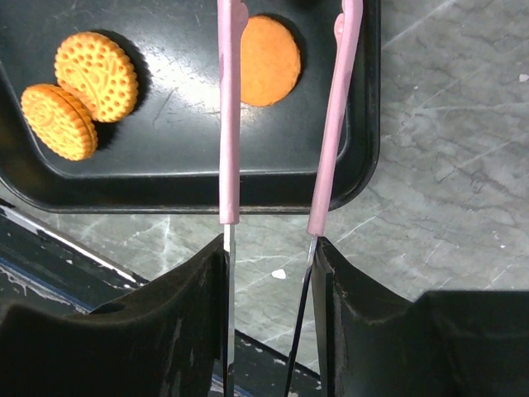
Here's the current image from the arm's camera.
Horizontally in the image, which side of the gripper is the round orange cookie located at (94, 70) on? left
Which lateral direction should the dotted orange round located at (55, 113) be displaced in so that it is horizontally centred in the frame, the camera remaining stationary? right
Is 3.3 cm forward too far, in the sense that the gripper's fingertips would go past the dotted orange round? no
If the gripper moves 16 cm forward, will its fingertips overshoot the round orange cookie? yes
